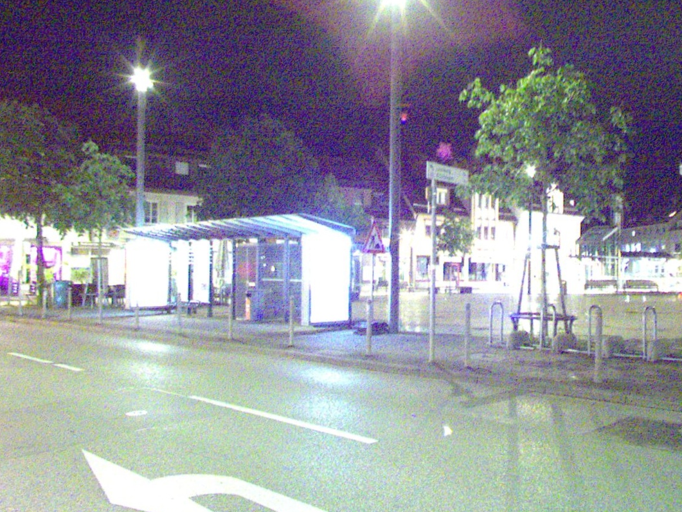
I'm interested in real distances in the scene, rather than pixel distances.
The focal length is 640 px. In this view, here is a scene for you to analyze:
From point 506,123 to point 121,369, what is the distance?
7631 millimetres

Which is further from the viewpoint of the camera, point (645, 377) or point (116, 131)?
point (116, 131)

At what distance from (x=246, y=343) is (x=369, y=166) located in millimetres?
44240

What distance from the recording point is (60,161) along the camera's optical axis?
92.2ft

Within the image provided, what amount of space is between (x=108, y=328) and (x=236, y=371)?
8.61 meters

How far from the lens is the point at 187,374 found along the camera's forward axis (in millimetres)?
9437

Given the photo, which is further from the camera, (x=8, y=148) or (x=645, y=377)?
(x=8, y=148)

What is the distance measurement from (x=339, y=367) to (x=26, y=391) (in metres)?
4.21

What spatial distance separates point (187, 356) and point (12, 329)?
29.9 feet

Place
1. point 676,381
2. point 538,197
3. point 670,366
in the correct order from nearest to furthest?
point 676,381 < point 670,366 < point 538,197

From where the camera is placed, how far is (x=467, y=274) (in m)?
56.4

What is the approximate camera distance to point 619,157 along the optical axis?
11.9 metres

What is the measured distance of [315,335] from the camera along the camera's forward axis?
14211 millimetres

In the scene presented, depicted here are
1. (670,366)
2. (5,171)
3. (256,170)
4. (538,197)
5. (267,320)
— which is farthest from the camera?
(256,170)

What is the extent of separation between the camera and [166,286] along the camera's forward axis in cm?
2138

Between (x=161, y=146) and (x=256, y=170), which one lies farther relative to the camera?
(x=161, y=146)

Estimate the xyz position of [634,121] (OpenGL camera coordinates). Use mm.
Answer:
(5387, 2390, -11319)

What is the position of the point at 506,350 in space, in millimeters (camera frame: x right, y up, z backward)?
(2888, -1605, -10925)

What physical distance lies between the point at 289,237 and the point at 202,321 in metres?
3.91

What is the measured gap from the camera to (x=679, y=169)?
2160cm

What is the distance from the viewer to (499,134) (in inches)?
465

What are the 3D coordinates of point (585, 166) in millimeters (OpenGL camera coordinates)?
(4408, 1567, -11177)

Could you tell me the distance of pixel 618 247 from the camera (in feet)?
150
